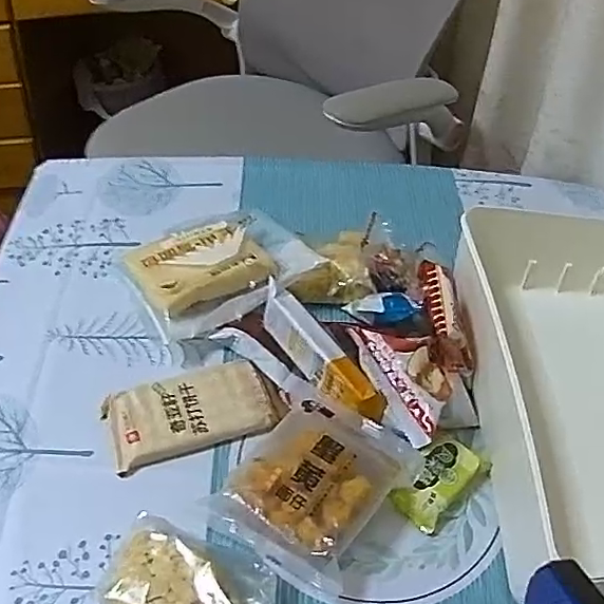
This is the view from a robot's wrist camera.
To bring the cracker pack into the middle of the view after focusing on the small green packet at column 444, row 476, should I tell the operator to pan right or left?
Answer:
Left.
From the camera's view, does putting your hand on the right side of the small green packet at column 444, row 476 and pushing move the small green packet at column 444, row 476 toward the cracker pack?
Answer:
Yes.
